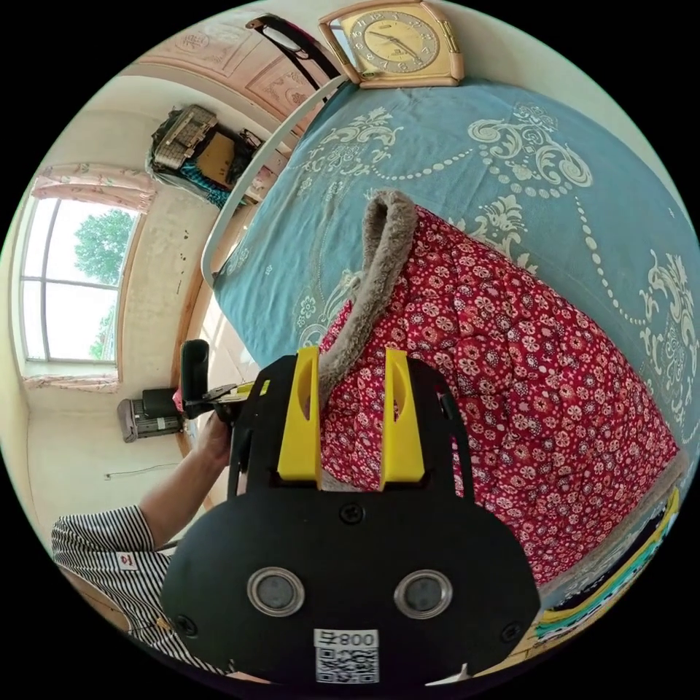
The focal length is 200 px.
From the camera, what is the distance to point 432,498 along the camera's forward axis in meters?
0.05

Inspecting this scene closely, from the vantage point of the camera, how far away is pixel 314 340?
13.01 inches

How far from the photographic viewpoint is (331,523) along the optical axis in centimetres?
4.2

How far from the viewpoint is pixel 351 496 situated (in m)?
0.05

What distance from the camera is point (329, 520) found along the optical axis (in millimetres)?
43

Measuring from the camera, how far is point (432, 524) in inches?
1.62

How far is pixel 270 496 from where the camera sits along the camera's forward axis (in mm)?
47

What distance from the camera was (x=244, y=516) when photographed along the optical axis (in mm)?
41

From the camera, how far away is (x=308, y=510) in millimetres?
45
